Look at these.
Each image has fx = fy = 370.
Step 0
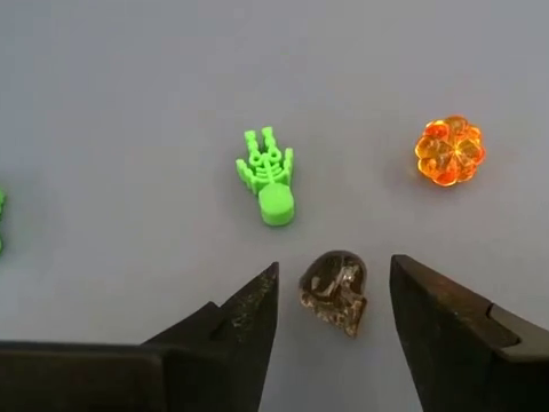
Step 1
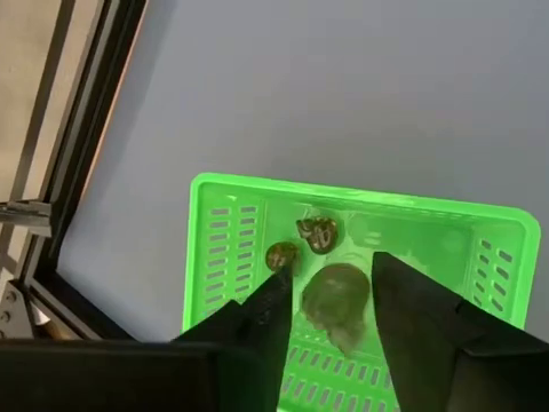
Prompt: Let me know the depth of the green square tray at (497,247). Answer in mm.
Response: 154

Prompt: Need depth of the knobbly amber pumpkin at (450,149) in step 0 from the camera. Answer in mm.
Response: 122

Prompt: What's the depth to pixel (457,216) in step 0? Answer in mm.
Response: 127

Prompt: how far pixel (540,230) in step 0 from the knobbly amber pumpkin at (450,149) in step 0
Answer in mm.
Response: 43

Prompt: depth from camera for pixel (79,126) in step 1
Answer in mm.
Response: 275

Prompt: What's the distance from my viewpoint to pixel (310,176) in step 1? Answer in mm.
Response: 220

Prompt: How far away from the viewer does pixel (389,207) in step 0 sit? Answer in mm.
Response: 129

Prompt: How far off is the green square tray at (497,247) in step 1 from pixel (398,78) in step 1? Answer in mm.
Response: 101

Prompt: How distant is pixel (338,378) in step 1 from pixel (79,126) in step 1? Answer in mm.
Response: 245

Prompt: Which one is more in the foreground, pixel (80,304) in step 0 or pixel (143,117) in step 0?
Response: pixel (80,304) in step 0

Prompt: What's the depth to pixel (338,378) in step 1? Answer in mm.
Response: 196

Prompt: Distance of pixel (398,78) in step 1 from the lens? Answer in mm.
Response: 197

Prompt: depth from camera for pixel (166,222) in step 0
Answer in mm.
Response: 130

